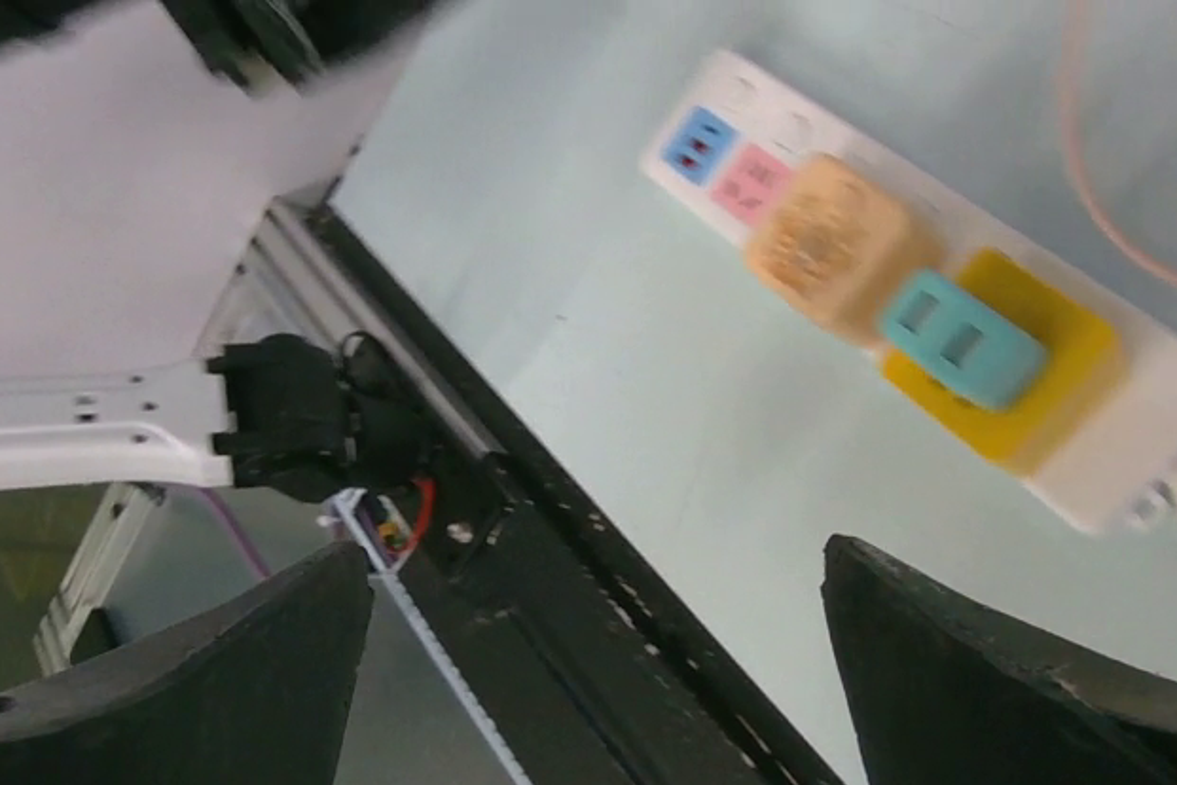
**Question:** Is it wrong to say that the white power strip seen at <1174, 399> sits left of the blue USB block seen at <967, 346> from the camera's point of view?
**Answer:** Yes

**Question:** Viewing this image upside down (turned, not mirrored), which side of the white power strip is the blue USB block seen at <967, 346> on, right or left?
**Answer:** Right

